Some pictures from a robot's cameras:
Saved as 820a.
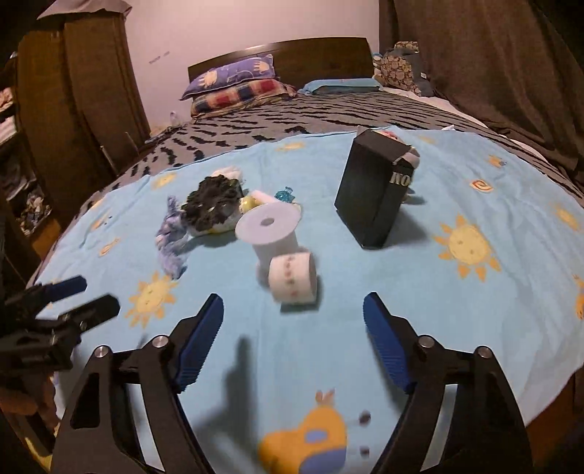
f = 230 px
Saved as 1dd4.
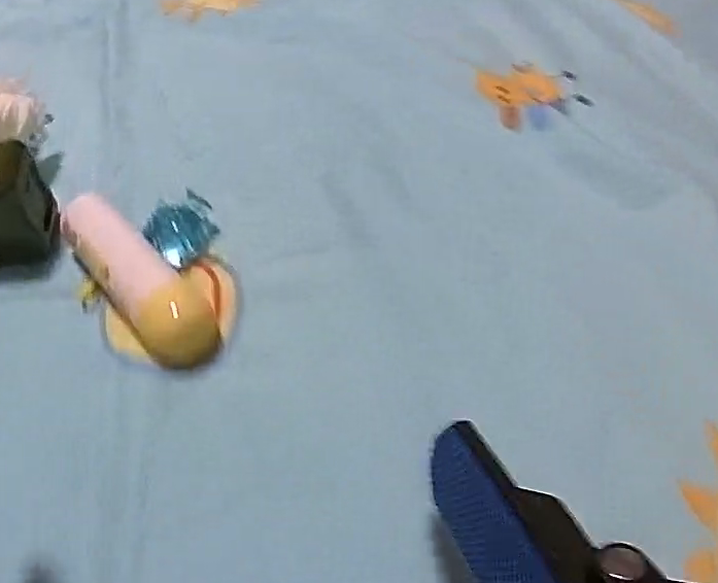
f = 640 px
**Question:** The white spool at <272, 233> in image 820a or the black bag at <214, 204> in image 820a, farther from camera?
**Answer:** the black bag

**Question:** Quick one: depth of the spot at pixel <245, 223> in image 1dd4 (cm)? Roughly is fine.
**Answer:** Roughly 21 centimetres from the viewpoint.

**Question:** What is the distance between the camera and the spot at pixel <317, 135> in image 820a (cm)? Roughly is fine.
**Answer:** Looks like 44 centimetres.

